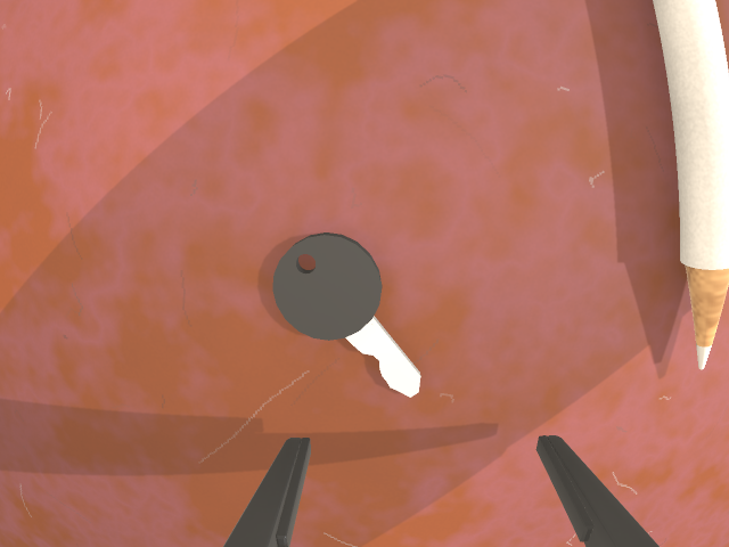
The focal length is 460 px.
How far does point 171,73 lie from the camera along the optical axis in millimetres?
84

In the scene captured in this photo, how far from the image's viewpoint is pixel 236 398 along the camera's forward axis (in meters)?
0.103

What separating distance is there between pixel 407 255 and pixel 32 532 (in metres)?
0.177

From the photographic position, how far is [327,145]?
0.087 metres

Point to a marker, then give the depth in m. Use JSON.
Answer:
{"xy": [702, 156], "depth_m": 0.072}

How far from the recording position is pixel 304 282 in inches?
3.62

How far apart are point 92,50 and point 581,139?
0.108 m

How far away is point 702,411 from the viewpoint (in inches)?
3.92

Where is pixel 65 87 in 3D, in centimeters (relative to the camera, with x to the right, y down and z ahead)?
(-6.9, -4.3, 8.6)

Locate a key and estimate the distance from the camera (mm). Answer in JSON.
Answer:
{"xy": [341, 302], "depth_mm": 93}

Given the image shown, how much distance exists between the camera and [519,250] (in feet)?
0.298

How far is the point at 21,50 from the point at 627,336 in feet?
0.532

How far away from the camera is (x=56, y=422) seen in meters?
0.110

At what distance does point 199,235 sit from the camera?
9.3 cm

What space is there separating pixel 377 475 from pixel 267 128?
8.4 cm

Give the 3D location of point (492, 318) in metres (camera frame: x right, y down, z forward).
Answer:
(0.027, 0.010, 0.095)
